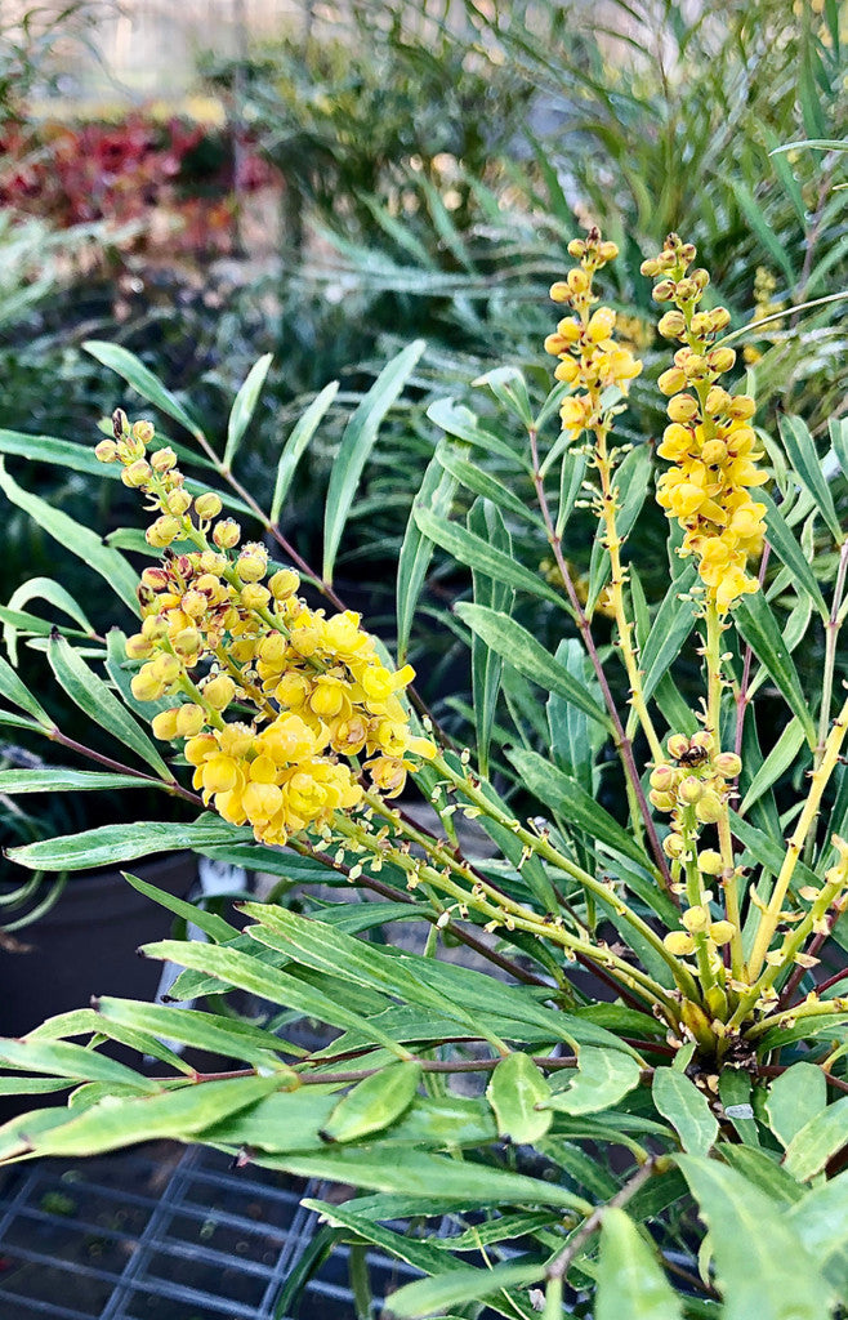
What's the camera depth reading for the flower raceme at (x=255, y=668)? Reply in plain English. I'd estimate 45.6 cm.
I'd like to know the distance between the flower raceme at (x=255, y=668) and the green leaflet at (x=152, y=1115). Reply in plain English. Approximately 14.8 cm.
